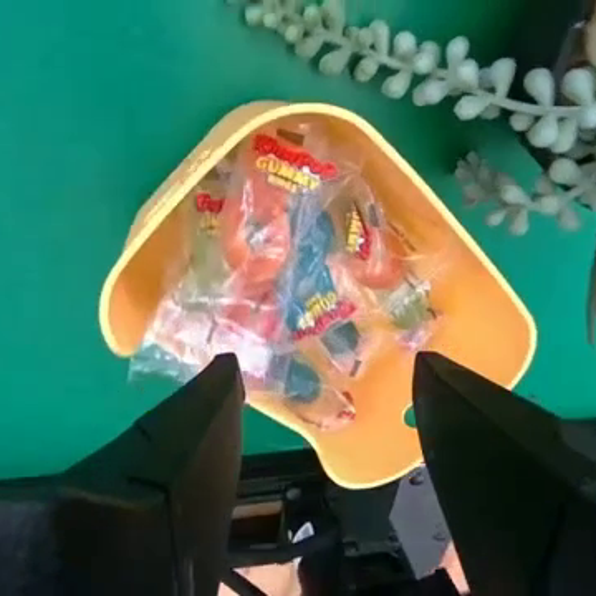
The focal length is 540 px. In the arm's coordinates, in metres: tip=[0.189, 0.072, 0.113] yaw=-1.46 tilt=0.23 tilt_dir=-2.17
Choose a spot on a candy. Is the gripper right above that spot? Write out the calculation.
Candy: at (303, 282)
Going straight down, the gripper lands at: (271, 253)
Error right in the image ≈ 0.012 m
Error up in the image ≈ -0.015 m
Image right, in the arm's axes = (cos(yaw), sin(yaw)) = (cos(-1.46), sin(-1.46)) = (0.111, -0.994)
Image up, in the arm's axes = (-sin(yaw), cos(yaw)) = (0.994, 0.111)
Move = error right × image right + error up × image up = 0.012 × (0.111, -0.994) + (-0.015) × (0.994, 0.111) = (-0.014, -0.014) m
Goal = tip + move = (0.189, 0.072) + (-0.014, -0.014) = (0.175, 0.058) m
Distance to move = √((-0.014)² + (-0.014)²) = 0.01980 m
Lined up (within 0.02 m)? 0.01980 < 0.02, so yes
